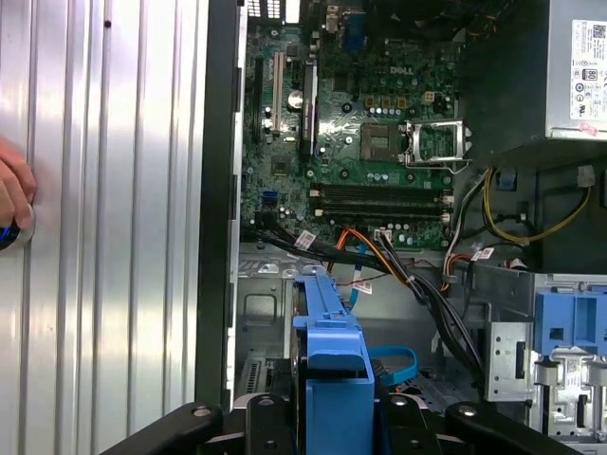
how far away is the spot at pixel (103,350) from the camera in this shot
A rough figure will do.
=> Around 17 inches.
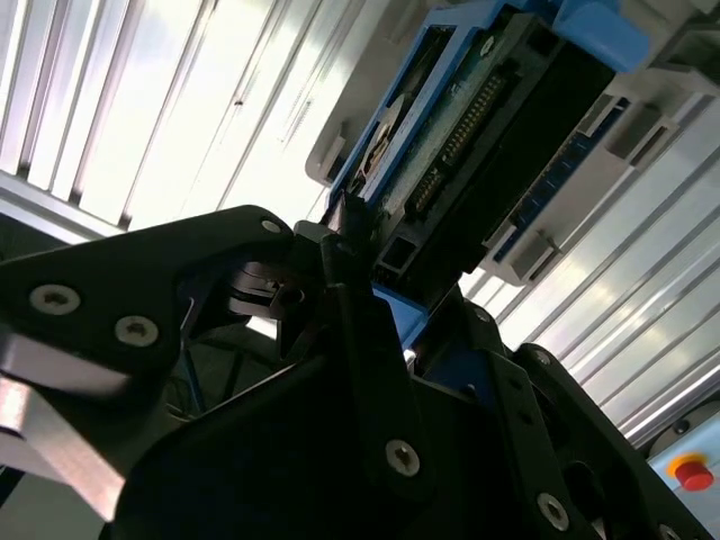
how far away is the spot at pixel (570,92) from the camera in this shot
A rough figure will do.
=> Around 4 inches.
